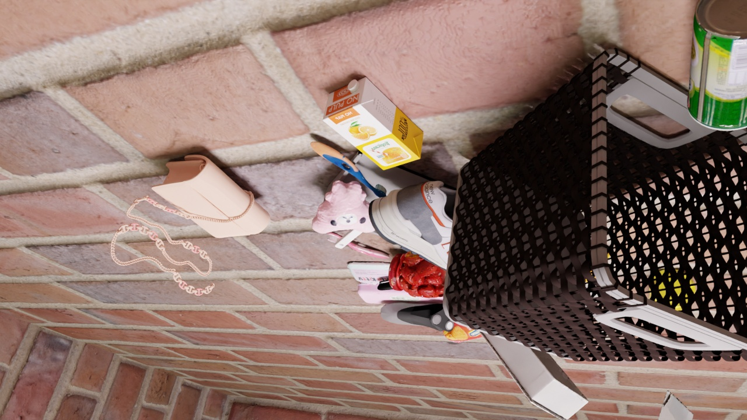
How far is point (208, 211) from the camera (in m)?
0.77
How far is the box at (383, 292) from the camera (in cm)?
110.3
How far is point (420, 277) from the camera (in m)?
0.92
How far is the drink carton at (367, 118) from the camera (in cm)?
64.2
